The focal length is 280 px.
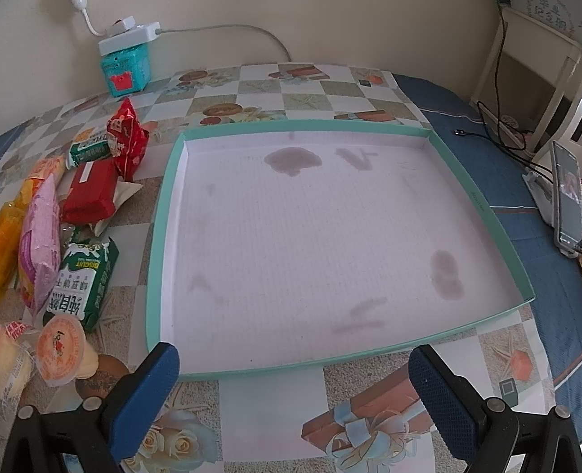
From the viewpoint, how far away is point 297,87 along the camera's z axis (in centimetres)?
40.0

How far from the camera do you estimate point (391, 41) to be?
1.451 ft

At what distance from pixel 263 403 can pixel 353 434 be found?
0.197 ft

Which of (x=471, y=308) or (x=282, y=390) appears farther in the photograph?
(x=471, y=308)

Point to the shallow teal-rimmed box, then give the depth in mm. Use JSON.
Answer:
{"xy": [161, 235], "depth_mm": 182}

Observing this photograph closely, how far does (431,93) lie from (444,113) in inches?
3.36

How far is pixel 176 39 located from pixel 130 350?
529mm

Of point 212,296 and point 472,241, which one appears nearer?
point 212,296

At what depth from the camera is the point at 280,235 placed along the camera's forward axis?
8.65 inches

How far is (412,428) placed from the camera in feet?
0.44

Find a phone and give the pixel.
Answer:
(568,196)

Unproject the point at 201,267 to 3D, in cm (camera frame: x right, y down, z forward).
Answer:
(-6.7, 2.2, 19.8)

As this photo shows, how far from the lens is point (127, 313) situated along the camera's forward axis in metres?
0.17

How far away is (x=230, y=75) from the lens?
425mm

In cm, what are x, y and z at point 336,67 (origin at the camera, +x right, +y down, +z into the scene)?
(8.5, -32.8, 45.7)

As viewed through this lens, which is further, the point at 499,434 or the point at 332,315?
the point at 332,315

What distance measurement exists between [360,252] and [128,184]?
224mm

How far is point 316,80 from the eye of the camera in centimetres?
42.5

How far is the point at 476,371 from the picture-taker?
0.16 m
